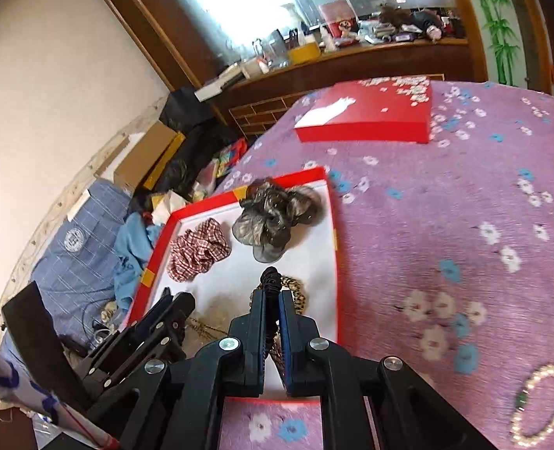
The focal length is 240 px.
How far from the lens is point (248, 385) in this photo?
61 mm

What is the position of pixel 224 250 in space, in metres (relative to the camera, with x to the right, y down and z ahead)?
(-0.065, 0.032, 0.294)

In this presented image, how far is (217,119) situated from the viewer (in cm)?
122.7

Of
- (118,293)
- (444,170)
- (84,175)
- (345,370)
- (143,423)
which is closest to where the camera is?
(143,423)

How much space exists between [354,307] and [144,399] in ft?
0.59

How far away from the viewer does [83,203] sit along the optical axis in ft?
3.21

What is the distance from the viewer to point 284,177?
31.9cm

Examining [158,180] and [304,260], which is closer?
[304,260]

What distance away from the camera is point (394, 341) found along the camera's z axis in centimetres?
15.5

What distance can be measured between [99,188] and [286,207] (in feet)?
4.09

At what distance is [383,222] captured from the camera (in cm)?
23.6

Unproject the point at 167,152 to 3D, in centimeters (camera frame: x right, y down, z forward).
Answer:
(-50.1, -33.8, 98.5)

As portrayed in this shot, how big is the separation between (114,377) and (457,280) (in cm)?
27.1

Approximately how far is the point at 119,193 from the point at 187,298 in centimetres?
116.5

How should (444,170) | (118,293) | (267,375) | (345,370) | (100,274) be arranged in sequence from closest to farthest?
1. (345,370)
2. (267,375)
3. (444,170)
4. (118,293)
5. (100,274)

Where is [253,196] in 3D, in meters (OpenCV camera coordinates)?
(-0.027, -0.033, 0.276)

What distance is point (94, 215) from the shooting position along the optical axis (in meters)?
0.98

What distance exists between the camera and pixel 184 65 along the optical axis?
3.252 feet

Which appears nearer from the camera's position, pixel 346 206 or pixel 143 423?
pixel 143 423

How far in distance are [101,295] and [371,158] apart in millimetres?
1272

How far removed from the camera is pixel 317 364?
69mm

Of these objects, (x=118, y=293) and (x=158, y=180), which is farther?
(x=158, y=180)

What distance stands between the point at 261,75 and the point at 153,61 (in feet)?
2.69
